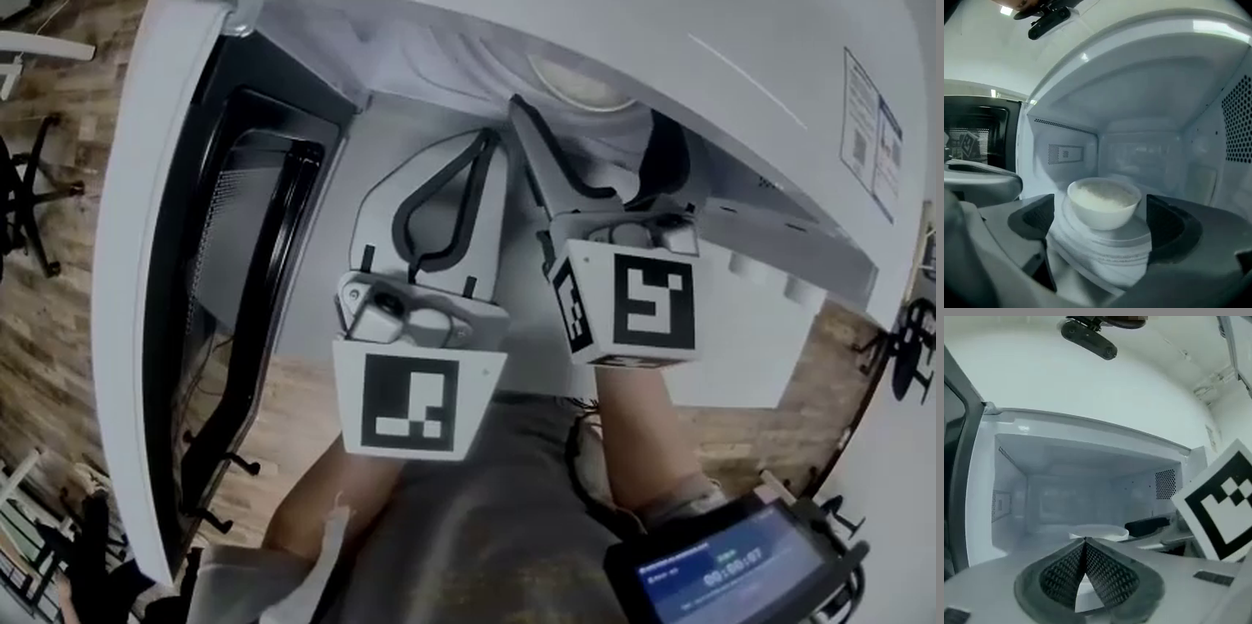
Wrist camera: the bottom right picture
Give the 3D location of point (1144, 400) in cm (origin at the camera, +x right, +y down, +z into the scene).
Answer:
(46.5, -68.2, 113.3)

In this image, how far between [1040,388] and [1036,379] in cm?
10.1

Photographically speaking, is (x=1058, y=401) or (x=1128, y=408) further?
(x=1128, y=408)

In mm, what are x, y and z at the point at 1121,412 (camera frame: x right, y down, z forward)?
(194, -466, 964)

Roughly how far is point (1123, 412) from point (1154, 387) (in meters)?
0.77

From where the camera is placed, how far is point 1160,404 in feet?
4.05

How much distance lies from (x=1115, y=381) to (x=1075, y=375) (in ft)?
1.27

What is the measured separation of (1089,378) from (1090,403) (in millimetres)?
281

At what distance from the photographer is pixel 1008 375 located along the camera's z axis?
65.0cm

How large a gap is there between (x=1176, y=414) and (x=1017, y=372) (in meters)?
1.66

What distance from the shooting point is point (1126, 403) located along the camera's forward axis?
39.96 inches

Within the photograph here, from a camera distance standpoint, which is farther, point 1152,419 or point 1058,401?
point 1152,419

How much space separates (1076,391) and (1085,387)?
9.2cm

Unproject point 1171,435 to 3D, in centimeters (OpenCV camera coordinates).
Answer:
(75.3, -36.0, 118.7)

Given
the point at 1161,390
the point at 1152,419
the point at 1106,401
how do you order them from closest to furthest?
the point at 1106,401 < the point at 1152,419 < the point at 1161,390

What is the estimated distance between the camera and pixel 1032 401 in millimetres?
691

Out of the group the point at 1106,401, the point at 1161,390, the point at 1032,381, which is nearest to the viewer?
the point at 1032,381

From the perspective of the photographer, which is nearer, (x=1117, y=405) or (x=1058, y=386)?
(x=1058, y=386)

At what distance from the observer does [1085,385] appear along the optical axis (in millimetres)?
887

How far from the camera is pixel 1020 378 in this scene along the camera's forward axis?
0.69m

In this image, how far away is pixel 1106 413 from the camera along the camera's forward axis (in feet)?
2.94

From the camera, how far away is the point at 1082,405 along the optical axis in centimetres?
82.9
